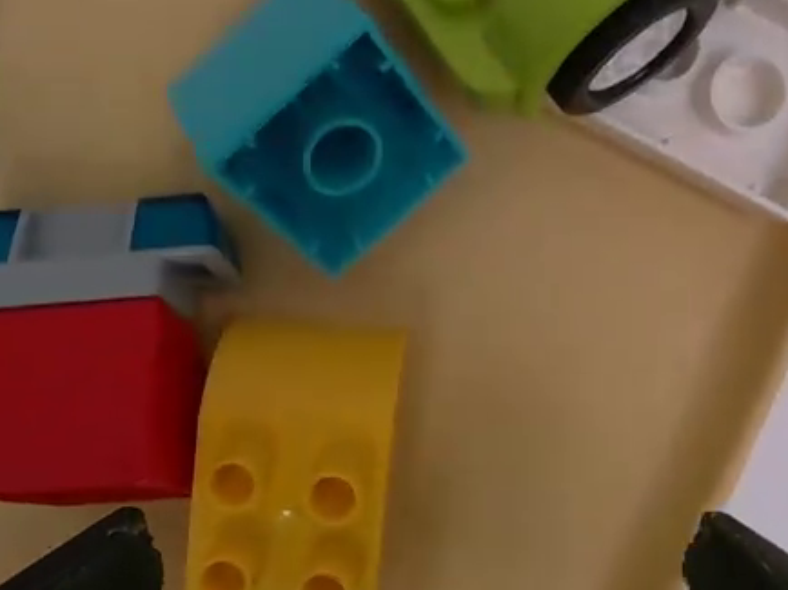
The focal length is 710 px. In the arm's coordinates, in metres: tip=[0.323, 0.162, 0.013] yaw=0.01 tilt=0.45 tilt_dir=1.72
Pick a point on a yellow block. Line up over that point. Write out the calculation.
Yellow block: at (295, 525)
Where the gripper would land: (433, 473)
Error right in the picture ≈ -0.021 m
Error up in the picture ≈ -0.003 m
Picture right, in the arm's axes = (cos(yaw), sin(yaw)) = (cos(0.01), sin(0.01)) = (1.000, 0.010)
Picture up, in the arm's axes = (-sin(yaw), cos(yaw)) = (-0.010, 1.000)
Move = error right × picture right + error up × picture up = -0.021 × (1.000, 0.010) + (-0.003) × (-0.010, 1.000) = (-0.021, -0.003) m
Target = tip + move = (0.323, 0.162) + (-0.021, -0.003) = (0.302, 0.159) m
Distance to move = √((-0.021)² + (-0.003)²) = 0.021 m
Lined up already (within 0.02 m)? 0.021 ≥ 0.02, so no
